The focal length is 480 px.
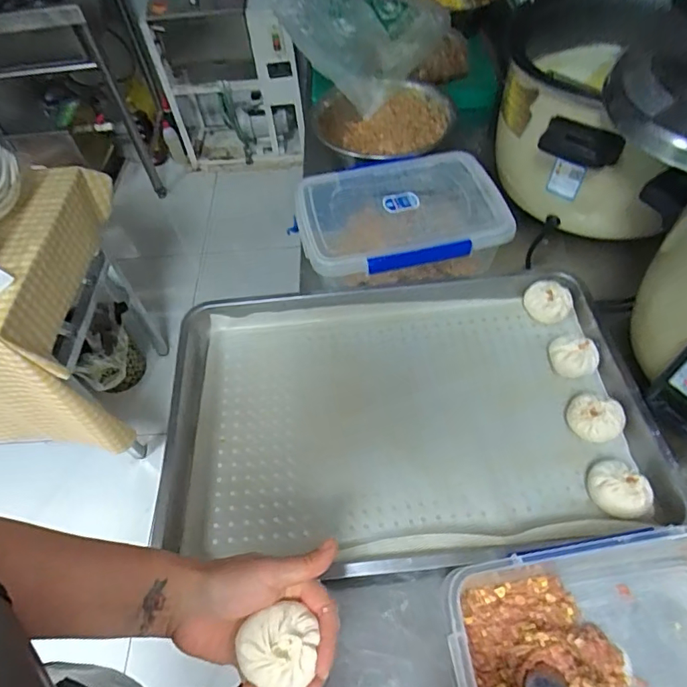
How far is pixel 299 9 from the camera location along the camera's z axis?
84.9 centimetres

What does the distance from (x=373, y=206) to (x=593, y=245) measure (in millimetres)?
368

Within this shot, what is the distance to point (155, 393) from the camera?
1663 mm

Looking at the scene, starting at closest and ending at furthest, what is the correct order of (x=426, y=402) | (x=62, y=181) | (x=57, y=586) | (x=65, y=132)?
1. (x=57, y=586)
2. (x=426, y=402)
3. (x=62, y=181)
4. (x=65, y=132)

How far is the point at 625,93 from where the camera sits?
0.602 metres

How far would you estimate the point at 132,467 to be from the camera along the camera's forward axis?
59.20 inches

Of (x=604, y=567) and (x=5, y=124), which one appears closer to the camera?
(x=604, y=567)

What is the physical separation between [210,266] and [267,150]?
23.72 inches

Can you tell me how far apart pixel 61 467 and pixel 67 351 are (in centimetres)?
49.3

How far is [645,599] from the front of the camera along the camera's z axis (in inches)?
19.63

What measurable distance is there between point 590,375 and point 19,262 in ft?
3.537

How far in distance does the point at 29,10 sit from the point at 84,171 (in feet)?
2.965

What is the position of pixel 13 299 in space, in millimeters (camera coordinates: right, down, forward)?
(-644, -86, 942)

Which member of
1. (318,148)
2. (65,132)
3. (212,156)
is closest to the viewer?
(318,148)

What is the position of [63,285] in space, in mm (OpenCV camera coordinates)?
(-639, -132, 1102)

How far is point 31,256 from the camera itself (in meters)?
1.006

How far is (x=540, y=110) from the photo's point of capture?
2.240 ft

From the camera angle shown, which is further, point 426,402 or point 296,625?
point 426,402

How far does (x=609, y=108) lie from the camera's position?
0.611 metres

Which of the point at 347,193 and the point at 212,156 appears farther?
the point at 212,156

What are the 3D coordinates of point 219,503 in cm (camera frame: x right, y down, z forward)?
(-15.2, 19.6, 59.1)

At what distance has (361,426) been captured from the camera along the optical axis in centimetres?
64.2

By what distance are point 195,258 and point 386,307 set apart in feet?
5.441
